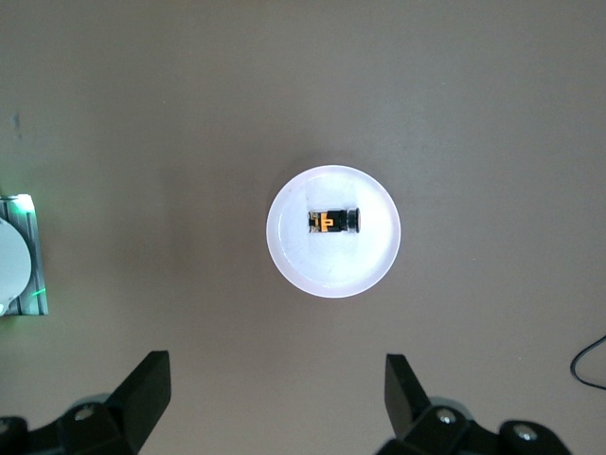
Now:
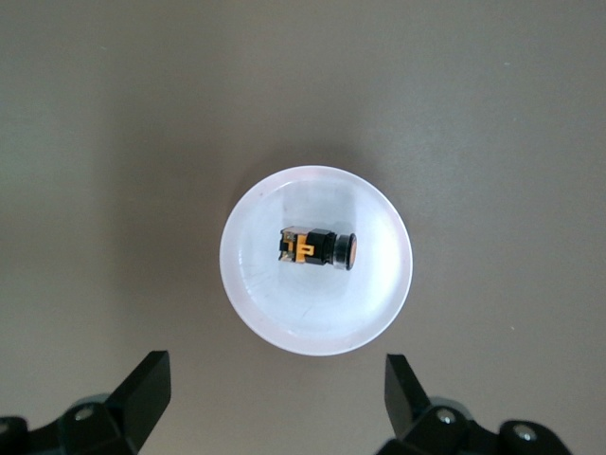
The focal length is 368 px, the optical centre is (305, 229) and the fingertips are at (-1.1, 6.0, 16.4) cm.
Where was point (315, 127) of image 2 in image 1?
[322, 139]
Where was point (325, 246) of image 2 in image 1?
[340, 218]
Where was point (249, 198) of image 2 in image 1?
[282, 194]
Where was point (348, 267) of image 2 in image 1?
[358, 230]
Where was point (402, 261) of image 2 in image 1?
[393, 223]
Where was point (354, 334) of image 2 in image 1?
[365, 279]
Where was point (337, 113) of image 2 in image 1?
[336, 128]
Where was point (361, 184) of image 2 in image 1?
[359, 174]
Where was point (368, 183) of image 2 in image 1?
[364, 173]
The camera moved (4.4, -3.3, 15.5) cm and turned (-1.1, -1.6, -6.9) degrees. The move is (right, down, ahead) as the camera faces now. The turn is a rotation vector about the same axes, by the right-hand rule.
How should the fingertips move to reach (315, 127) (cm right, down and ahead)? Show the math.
Same point in image 1: (322, 139)
Lens distortion: small
With the camera's turn undone = (322, 139) rotated by (1.1, 1.6, 6.9) degrees = (344, 135)
Shift in x = 344 - 315 = 29 px
Pixels from centre = 344 - 305 = 39 px
Depth = (focal length * move right - pixels from centre * move ahead) / shift = (368 * 4.4 - 39 * 15.5) / 29 = (1619.2 - 604.5) / 29 = 1014.7 / 29 = 35.0 cm
Right of the camera = (x - centre x) * depth / focal length = (315 - 305) * 35.0 / 368 = 1.0 cm
Down from the camera = (y - centre y) * depth / focal length = (127 - 229) * 35.0 / 368 = -9.7 cm
From the fingertips = (right, down, depth) - fingertips = (1.0, -9.7, 35.0) - (-1.1, 6.0, 16.4) = (2.1, -15.7, 18.6) cm
Between the fingers? no
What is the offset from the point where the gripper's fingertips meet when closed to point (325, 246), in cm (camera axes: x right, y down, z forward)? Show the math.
Same point in image 1: (340, 218)
Lens distortion: small
With the camera's turn undone = (340, 218) rotated by (1.1, 1.6, 6.9) degrees = (352, 216)
Shift in y = 216 - 246 = -30 px
Pixels from centre = 216 - 229 = -13 px
Depth = (focal length * move down - pixels from centre * move ahead) / shift = (368 * (-3.3) - (-13) * 15.5) / (-30) = (-1214.4 - (-201.5)) / (-30) = -1012.9 / (-30) = 33.8 cm
Right of the camera = (x - centre x) * depth / focal length = (325 - 305) * 33.8 / 368 = 1.8 cm
Down from the camera = (y - centre y) * depth / focal length = (246 - 229) * 33.8 / 368 = 1.6 cm
From the fingertips = (right, down, depth) - fingertips = (1.8, 1.6, 33.8) - (-1.1, 6.0, 16.4) = (2.9, -4.4, 17.4) cm
Between the fingers? no
